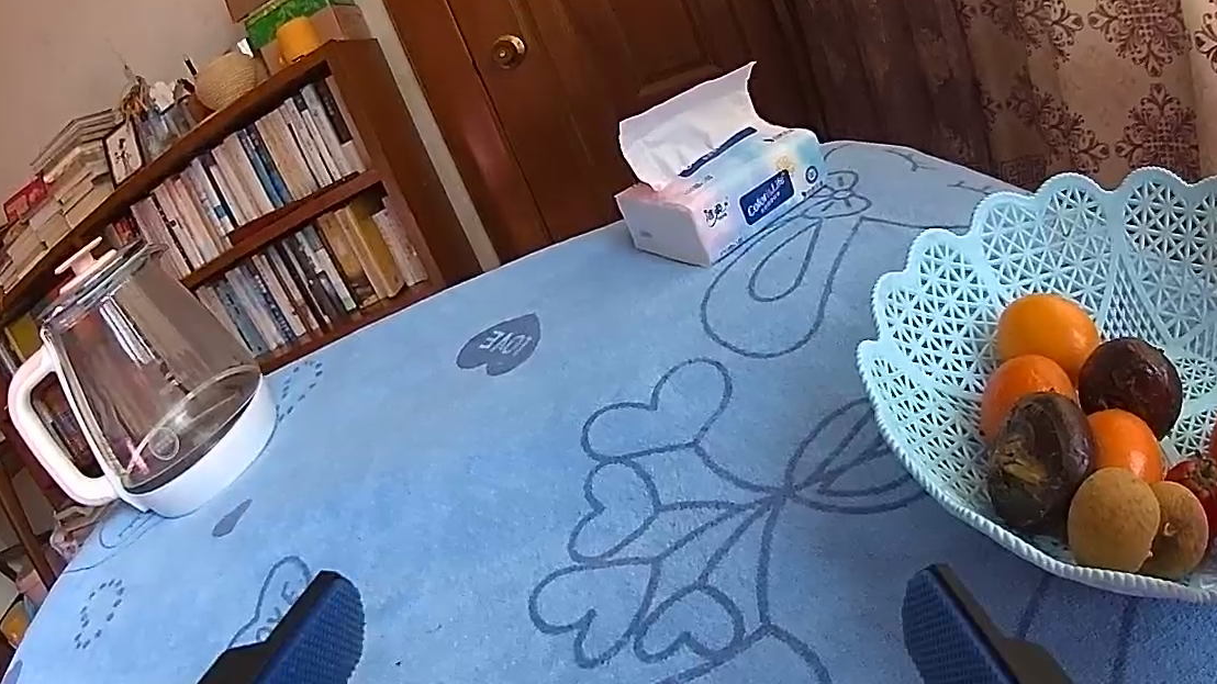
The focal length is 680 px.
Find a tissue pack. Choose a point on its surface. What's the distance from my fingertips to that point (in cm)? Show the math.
Where the fingertips would meet: pixel (631, 557), depth ≈ 13.1 cm
Tissue pack: pixel (739, 189), depth ≈ 42.7 cm
Ahead = object depth − fingertip depth = 42.7 − 13.1 = 29.6 cm
Right of the fingertips ≈ 7.1 cm
Down from the fingertips ≈ -16.0 cm
Total distance = √(ahead² + right² + down²) = √(29.6² + 7.1² + (-16.0)²) = 34.4 cm
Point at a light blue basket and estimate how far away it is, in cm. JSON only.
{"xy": [1173, 243], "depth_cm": 22.1}
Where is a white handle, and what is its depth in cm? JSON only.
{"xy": [80, 486], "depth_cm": 40.3}
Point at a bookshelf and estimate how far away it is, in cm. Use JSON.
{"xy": [398, 174], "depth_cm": 118.7}
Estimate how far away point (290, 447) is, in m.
0.430
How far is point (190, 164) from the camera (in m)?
1.175
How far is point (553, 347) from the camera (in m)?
0.409
